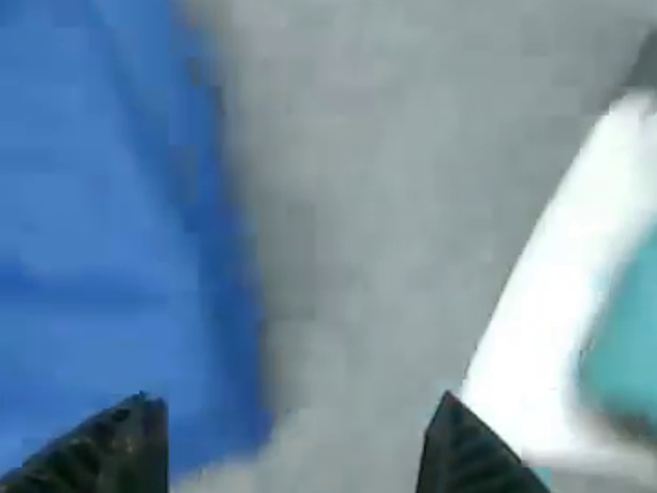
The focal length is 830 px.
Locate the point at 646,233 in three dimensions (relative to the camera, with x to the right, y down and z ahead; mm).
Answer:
(67, -2, 189)

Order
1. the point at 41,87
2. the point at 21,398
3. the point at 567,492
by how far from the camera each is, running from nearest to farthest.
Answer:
the point at 41,87, the point at 21,398, the point at 567,492

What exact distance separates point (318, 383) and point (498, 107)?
0.085 m

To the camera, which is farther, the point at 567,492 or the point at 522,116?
the point at 567,492

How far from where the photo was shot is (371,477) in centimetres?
24.1

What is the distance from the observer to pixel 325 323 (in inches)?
8.76

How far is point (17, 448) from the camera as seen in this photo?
219 mm

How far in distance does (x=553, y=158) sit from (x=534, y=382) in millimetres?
54

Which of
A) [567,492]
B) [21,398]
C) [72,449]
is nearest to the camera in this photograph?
[72,449]

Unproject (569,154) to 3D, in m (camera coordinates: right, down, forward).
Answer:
(0.057, -0.021, 0.212)

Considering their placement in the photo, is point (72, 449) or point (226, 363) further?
point (226, 363)

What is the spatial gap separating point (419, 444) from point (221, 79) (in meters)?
0.115

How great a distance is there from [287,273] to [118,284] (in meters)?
0.044

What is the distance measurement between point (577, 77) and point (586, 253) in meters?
0.041

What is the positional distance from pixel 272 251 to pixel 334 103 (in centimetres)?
4.0

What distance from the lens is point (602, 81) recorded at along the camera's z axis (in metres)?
0.207

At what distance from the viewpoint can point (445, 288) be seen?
0.728 feet

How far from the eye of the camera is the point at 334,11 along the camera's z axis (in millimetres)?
196

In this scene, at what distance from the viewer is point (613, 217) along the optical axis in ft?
0.661

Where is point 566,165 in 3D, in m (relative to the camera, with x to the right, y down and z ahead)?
(0.056, -0.019, 0.213)

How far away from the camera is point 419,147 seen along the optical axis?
0.208 m

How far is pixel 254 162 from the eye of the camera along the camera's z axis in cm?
20.6
